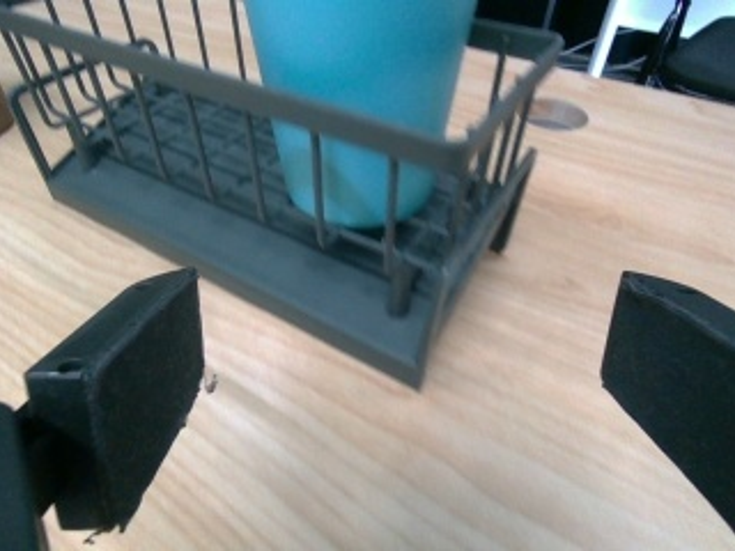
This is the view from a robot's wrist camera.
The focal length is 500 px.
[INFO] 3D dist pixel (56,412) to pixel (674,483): 18.5 centimetres
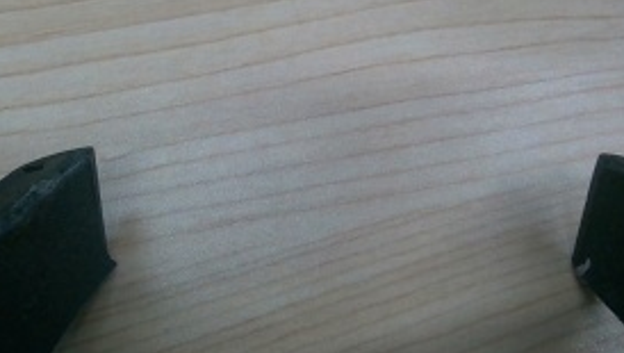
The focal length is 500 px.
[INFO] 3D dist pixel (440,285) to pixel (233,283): 4.0 centimetres
